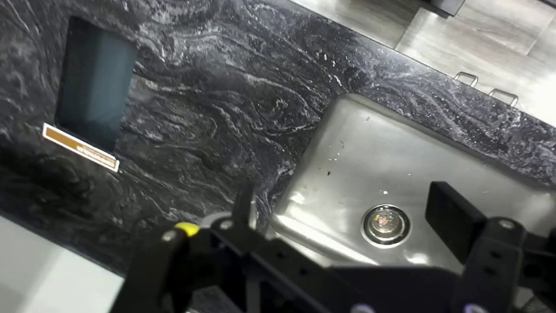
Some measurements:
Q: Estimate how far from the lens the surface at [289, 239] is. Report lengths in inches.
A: 31.1
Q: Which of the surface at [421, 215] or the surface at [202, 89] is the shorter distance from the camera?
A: surface at [202, 89]
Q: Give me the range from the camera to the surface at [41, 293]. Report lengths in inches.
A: 25.7
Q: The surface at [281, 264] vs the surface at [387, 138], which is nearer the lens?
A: surface at [281, 264]
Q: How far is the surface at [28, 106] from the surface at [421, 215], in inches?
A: 35.7
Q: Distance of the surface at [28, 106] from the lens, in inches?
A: 26.8
